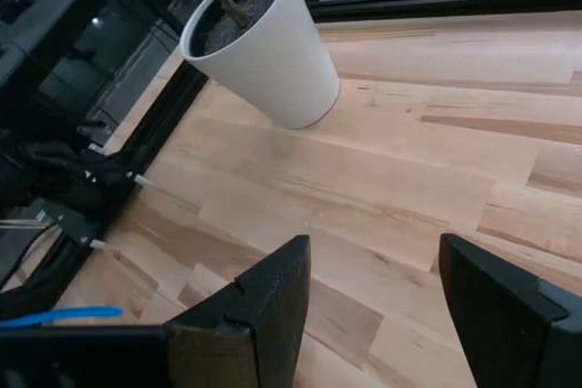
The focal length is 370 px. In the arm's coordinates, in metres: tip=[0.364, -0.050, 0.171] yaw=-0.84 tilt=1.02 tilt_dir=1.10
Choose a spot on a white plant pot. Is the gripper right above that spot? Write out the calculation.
White plant pot: at (274, 66)
Where the gripper would land: (494, 340)
Gap right in the picture: about -0.132 m
Gap up in the picture: about 0.238 m
Picture right, in the arm's axes = (cos(yaw), sin(yaw)) = (cos(-0.84), sin(-0.84)) = (0.667, -0.745)
Picture up, in the arm's axes = (-sin(yaw), cos(yaw)) = (0.745, 0.667)
Move = gap right * picture right + gap up * picture up = -0.132 * (0.667, -0.745) + 0.238 * (0.745, 0.667) = (0.089, 0.257) m
Goal = tip + move = (0.364, -0.050) + (0.089, 0.257) = (0.453, 0.207) m
Distance to move = sqrt(0.089^2 + 0.257^2) = 0.272 m
Lined up (within 0.02 m)? 0.272 >= 0.02, so no
